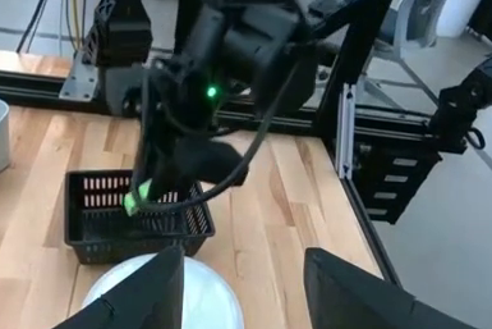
Going 0.57 meters along the direction the fingers point: short of the green eraser block still?

No.

left or right for the green eraser block

Left.

